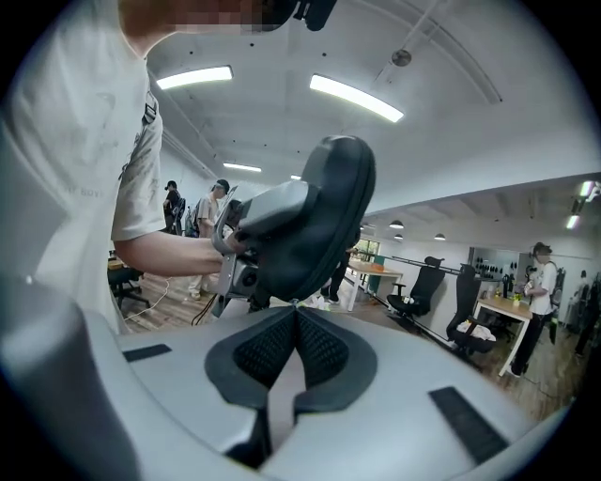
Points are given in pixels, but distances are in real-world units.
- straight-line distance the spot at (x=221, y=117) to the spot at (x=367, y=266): 4.99 m.
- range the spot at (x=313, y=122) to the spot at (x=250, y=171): 3.07 m.
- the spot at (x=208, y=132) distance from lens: 3.46 m.
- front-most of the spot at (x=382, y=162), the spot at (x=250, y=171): The spot at (x=382, y=162).
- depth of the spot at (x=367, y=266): 2.29 m.
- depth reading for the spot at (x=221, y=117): 2.87 m.
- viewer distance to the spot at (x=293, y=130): 3.22 m.
